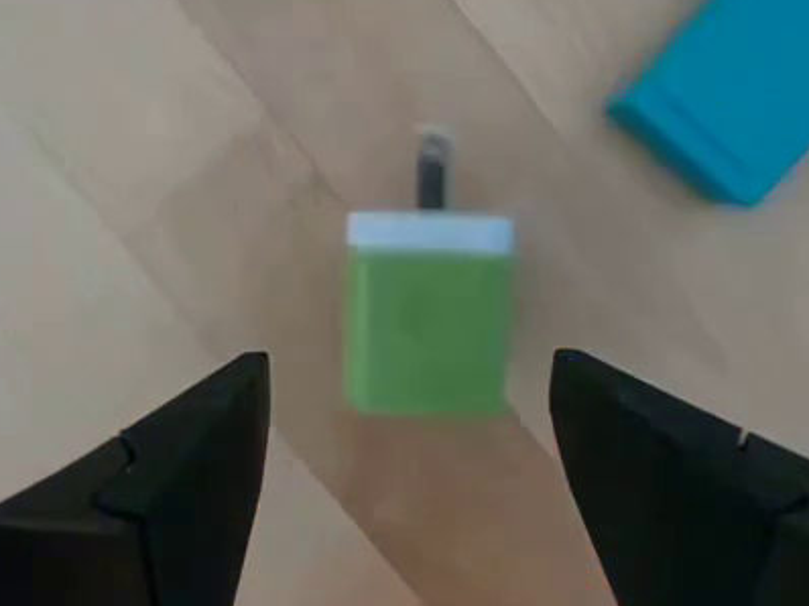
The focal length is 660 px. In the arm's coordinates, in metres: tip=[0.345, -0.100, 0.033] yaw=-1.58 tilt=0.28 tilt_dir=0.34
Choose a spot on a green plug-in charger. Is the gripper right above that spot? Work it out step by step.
Green plug-in charger: pixel (431, 255)
Spot straight below the gripper: (419, 363)
Gap right in the picture ~ 0.002 m
Gap up in the picture ~ 0.020 m
Picture right, in the arm's axes = (cos(yaw), sin(yaw)) = (cos(-1.58), sin(-1.58)) = (-0.009, -1.000)
Picture up, in the arm's axes = (-sin(yaw), cos(yaw)) = (1.000, -0.009)
Move = gap right * picture right + gap up * picture up = 0.002 * (-0.009, -1.000) + 0.020 * (1.000, -0.009) = (0.020, -0.002) m
Goal = tip + move = (0.345, -0.100) + (0.020, -0.002) = (0.365, -0.102) m
Distance to move = sqrt(0.020**2 + (-0.002)**2) = 0.02010 m
Lined up (within 0.02 m)? 0.02010 >= 0.02, so no
